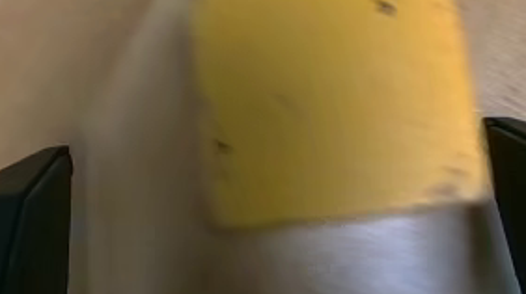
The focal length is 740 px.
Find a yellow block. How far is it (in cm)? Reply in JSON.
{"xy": [334, 86], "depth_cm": 11.7}
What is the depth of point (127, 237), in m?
0.144
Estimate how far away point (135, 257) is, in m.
0.143
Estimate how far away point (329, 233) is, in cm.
14.1
